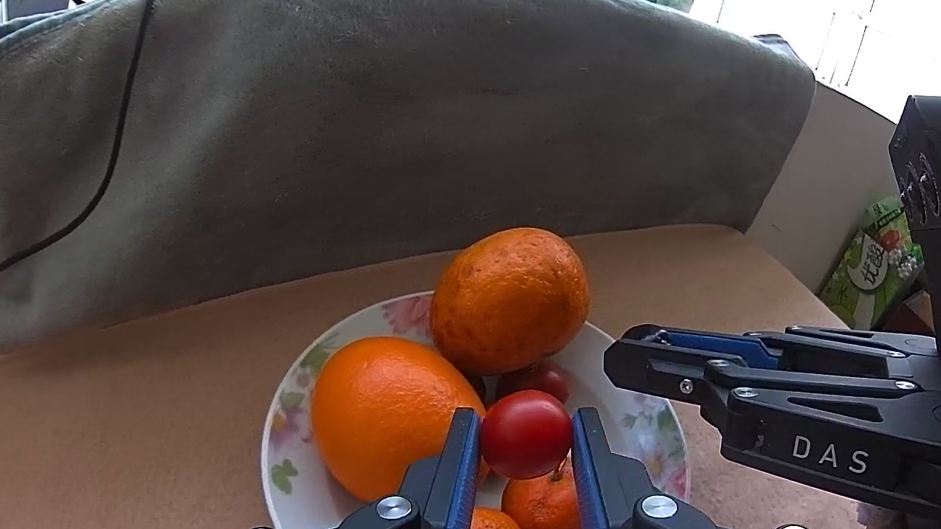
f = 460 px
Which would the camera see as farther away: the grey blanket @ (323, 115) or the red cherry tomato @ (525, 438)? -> the grey blanket
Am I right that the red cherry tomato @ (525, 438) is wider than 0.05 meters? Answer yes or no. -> no
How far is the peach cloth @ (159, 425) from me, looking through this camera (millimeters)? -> 166 millimeters
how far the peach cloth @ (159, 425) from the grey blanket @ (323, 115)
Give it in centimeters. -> 17.4 centimeters
